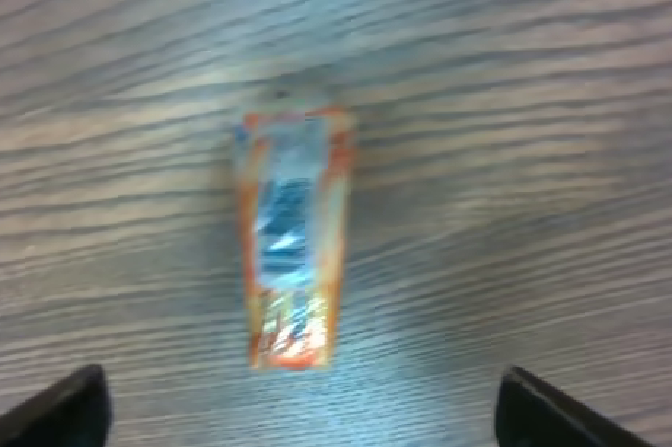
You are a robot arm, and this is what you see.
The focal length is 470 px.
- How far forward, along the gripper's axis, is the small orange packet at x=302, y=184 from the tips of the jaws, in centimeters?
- About 5.2 centimeters along the axis.
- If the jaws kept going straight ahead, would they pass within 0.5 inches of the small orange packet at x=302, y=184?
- no
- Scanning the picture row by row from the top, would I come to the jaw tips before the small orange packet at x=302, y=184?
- No.
